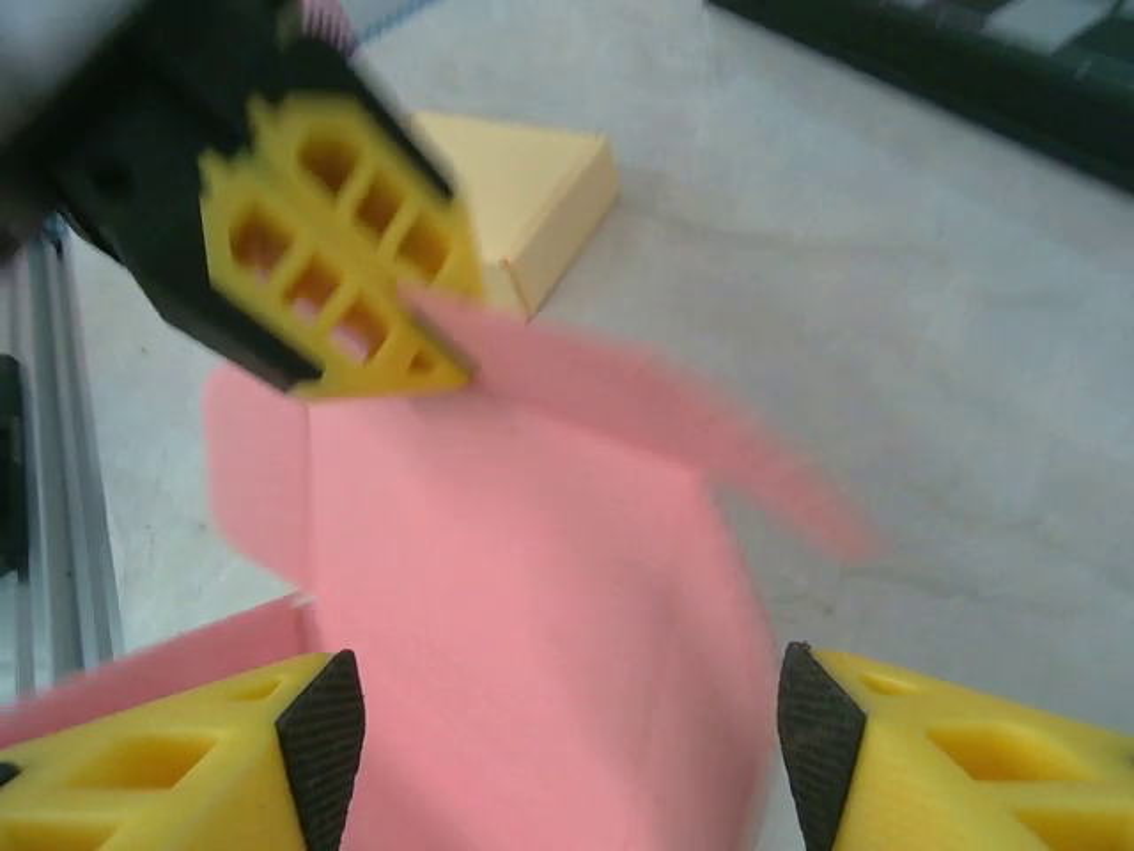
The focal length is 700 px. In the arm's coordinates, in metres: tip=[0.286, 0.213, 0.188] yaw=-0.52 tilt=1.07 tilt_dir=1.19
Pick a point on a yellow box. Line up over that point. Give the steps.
Yellow box: at (537, 185)
Where the gripper would land: (697, 817)
Gap right in the picture ≈ -0.049 m
Gap up in the picture ≈ 0.300 m
Picture right, in the arm's axes = (cos(yaw), sin(yaw)) = (cos(-0.52), sin(-0.52)) = (0.868, -0.497)
Picture up, in the arm's axes = (-sin(yaw), cos(yaw)) = (0.497, 0.868)
Move = gap right × picture right + gap up × picture up = -0.049 × (0.868, -0.497) + 0.300 × (0.497, 0.868) = (0.107, 0.285) m
New position = tip + move = (0.286, 0.213) + (0.107, 0.285) = (0.393, 0.498) m
Length of the move = √(0.107² + 0.285²) = 0.304 m
Already lined up (within 0.02 m)? 0.304 ≥ 0.02, so no
